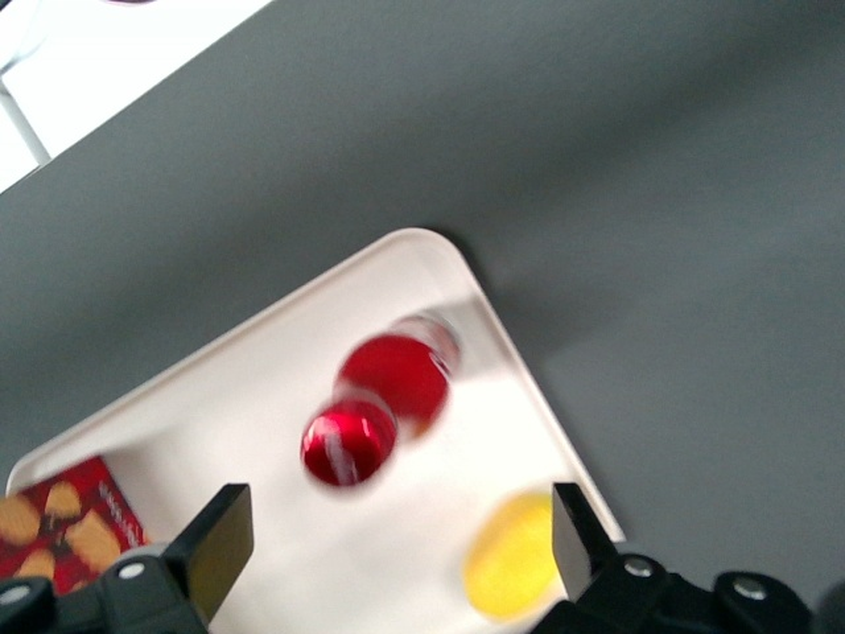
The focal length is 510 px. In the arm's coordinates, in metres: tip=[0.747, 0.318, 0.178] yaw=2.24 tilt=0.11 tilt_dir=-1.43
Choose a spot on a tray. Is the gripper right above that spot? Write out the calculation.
Tray: at (365, 560)
Where the gripper would land: (424, 421)
Gap right in the image ≈ -0.054 m
Gap up in the image ≈ -0.127 m
Image right, in the arm's axes = (cos(yaw), sin(yaw)) = (cos(2.24), sin(2.24)) = (-0.620, 0.784)
Image up, in the arm's axes = (-sin(yaw), cos(yaw)) = (-0.784, -0.620)
Move = gap right × image right + gap up × image up = -0.054 × (-0.620, 0.784) + (-0.127) × (-0.784, -0.620) = (0.133, 0.036) m
Target = tip + move = (0.747, 0.318) + (0.133, 0.036) = (0.880, 0.354) m
Length of the move = √(0.133² + 0.036²) = 0.138 m
Lined up (within 0.02 m)? 0.138 ≥ 0.02, so no
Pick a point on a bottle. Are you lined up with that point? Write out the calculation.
Bottle: at (391, 382)
Where the gripper would land: (424, 421)
Gap right in the image ≈ -0.012 m
Gap up in the image ≈ 0.020 m
Image right, in the arm's axes = (cos(yaw), sin(yaw)) = (cos(2.24), sin(2.24)) = (-0.620, 0.784)
Image up, in the arm's axes = (-sin(yaw), cos(yaw)) = (-0.784, -0.620)
Move = gap right × image right + gap up × image up = -0.012 × (-0.620, 0.784) + 0.020 × (-0.784, -0.620) = (-0.008, -0.022) m
Target = tip + move = (0.747, 0.318) + (-0.008, -0.022) = (0.739, 0.296) m
Length of the move = √((-0.008)² + (-0.022)²) = 0.023 m
Lined up (within 0.02 m)? 0.023 ≥ 0.02, so no
